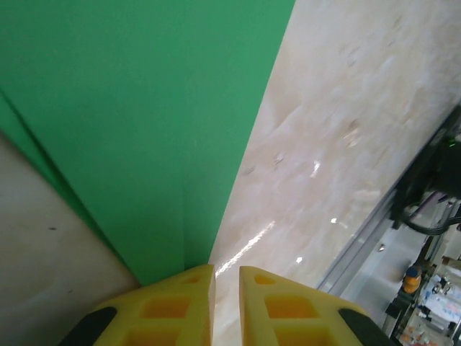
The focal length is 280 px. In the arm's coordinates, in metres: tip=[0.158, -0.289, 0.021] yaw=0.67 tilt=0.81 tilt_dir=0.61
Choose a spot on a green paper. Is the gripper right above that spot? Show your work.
Green paper: pixel (138, 94)
Spot straight below the gripper: (211, 266)
Gap right in the image ~ -0.018 m
Gap up in the image ~ 0.061 m
Image right, in the arm's axes = (cos(yaw), sin(yaw)) = (cos(0.67), sin(0.67)) = (0.784, 0.621)
Image up, in the arm's axes = (-sin(yaw), cos(yaw)) = (-0.621, 0.784)
Move = gap right * image right + gap up * image up = -0.018 * (0.784, 0.621) + 0.061 * (-0.621, 0.784) = (-0.052, 0.037) m
New position = tip + move = (0.158, -0.289) + (-0.052, 0.037) = (0.106, -0.252) m
Length of the move = sqrt((-0.052)**2 + 0.037**2) = 0.064 m
Lined up (within 0.02 m)? 0.064 >= 0.02, so no
